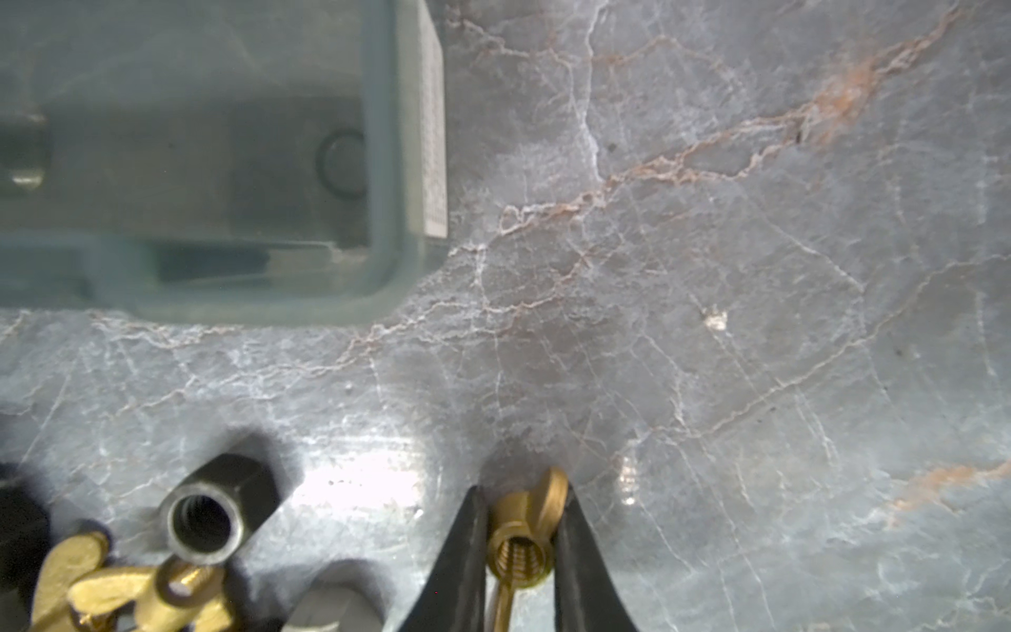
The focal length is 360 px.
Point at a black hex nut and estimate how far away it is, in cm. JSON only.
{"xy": [226, 499], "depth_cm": 8.6}
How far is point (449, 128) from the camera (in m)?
0.086
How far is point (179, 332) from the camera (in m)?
0.092
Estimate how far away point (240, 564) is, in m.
0.101
